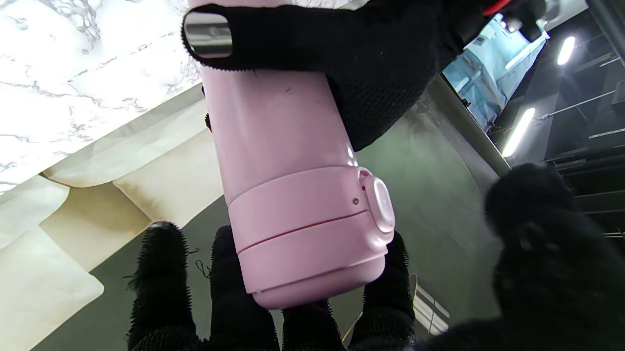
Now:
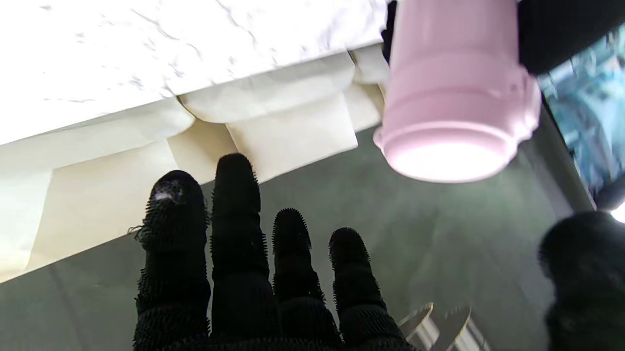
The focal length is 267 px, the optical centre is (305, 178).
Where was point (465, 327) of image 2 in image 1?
[415, 295]
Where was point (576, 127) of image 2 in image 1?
[465, 72]
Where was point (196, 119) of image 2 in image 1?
[71, 188]
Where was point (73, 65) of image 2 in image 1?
out of view
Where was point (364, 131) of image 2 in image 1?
hidden
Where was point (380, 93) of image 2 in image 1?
hidden
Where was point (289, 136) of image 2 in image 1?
[194, 171]
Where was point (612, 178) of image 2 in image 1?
[501, 108]
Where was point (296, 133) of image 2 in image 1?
[202, 165]
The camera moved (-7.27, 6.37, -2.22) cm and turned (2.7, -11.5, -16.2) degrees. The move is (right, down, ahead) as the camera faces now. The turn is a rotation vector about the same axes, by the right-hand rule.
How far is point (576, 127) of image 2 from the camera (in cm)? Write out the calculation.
Same point in image 1: (465, 72)
Lens distortion: small
Corrected for the turn = (465, 72) rotated by (-2.7, 11.5, 16.2) degrees = (572, 134)
Parallax in y = 134 - 127 = 7 px, too small to triangulate
Estimated depth ~ 208.3 cm
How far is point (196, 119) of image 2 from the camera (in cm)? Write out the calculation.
Same point in image 1: (71, 188)
Lens distortion: small
Corrected for the turn = (71, 188) rotated by (-2.7, 11.5, 16.2) degrees = (156, 148)
Parallax in x = 156 - 196 = -40 px
Pixels from centre = 156 - 305 = -149 px
Depth = (focal length * move right - pixels from centre * move ahead) / parallax = (267 * (-7.27) - (-149) * (-2.22)) / (-40) = (-1941.09 - 330.78) / (-40) = -2271.87 / (-40) = 56.8 cm
